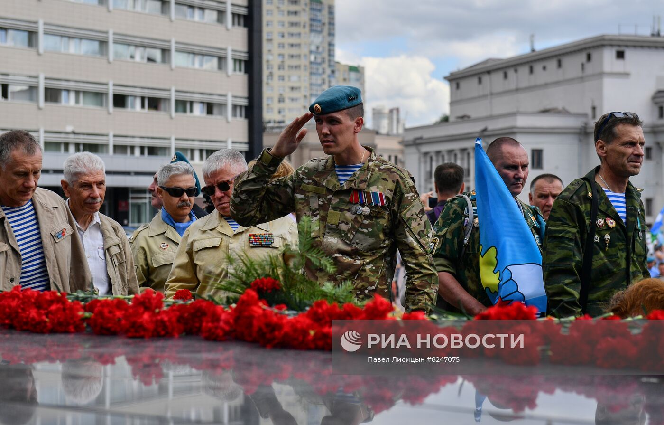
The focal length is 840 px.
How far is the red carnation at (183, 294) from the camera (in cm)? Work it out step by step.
Opposite edges: (172, 298), (193, 297)
Actual size ≈ 8.7 cm
Size in the image = √((193 − 172)² + (298 − 297)²) = 21 px
Depth = focal length × actual size ÷ size in the image = 840 × 8.7 ÷ 21 = 348.0 cm
